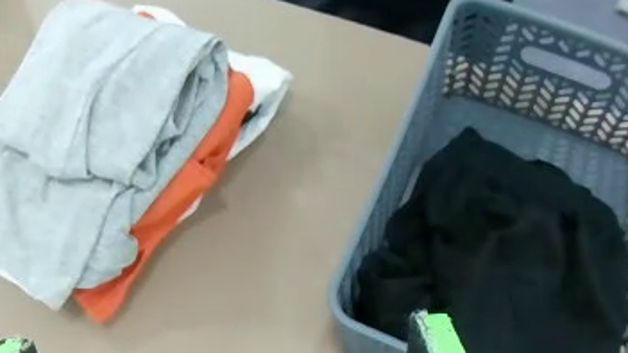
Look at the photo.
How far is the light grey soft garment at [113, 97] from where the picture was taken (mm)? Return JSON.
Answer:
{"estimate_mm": 491}
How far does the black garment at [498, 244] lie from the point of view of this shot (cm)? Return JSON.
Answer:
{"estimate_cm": 46.3}
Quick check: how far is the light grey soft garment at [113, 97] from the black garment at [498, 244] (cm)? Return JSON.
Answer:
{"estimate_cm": 31.2}
